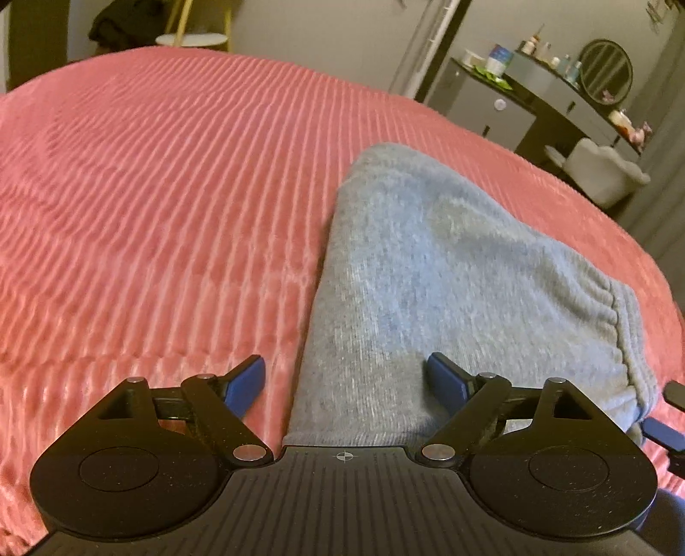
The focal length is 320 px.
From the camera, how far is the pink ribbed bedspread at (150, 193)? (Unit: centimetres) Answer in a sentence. From the lens, the pink ribbed bedspread at (150, 193) is about 20.3 centimetres away.
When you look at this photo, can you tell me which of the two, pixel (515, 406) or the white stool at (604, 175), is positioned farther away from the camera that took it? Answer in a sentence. Checking pixel (515, 406) against the white stool at (604, 175), the farther from the camera turns out to be the white stool at (604, 175).
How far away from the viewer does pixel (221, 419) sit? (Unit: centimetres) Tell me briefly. Pixel (221, 419) lies at roughly 7.5 centimetres from the camera.
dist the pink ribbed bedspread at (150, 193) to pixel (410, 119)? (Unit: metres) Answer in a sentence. The direct distance between the pink ribbed bedspread at (150, 193) and pixel (410, 119) works out to 0.381 metres.
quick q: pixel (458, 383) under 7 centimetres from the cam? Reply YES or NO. NO
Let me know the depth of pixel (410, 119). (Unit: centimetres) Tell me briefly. The z-distance from the camera to pixel (410, 119) is 43.1 centimetres.
